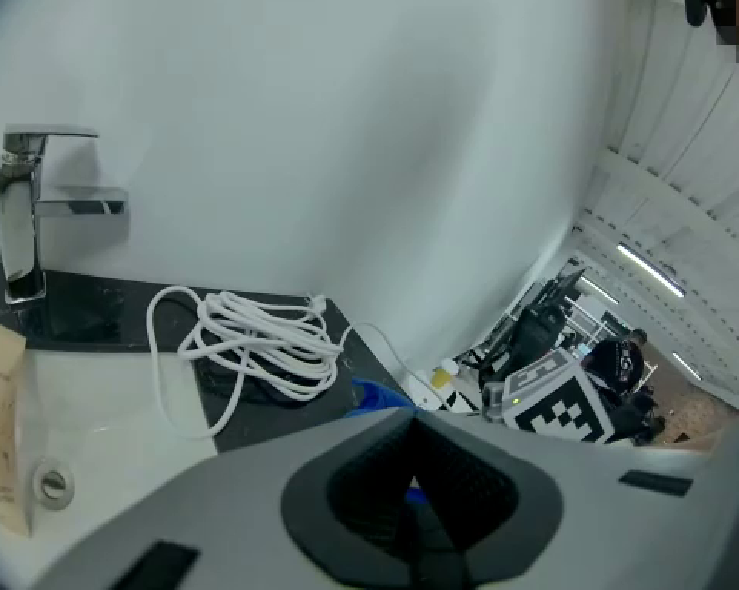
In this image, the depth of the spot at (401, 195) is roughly 66.0 cm.
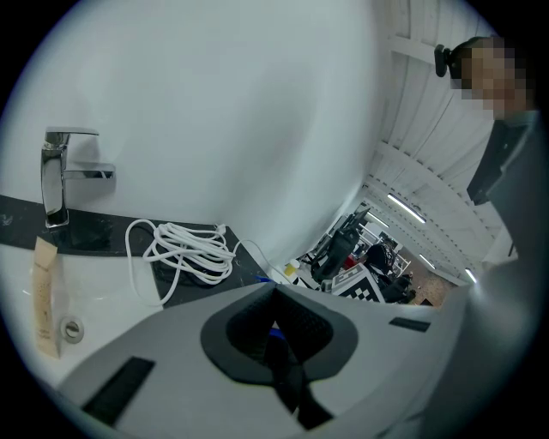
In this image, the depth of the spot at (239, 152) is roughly 49.4 cm.
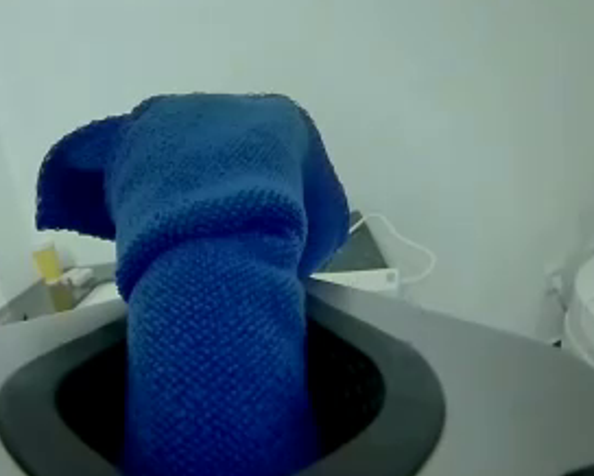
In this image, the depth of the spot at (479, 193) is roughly 114.7 cm.
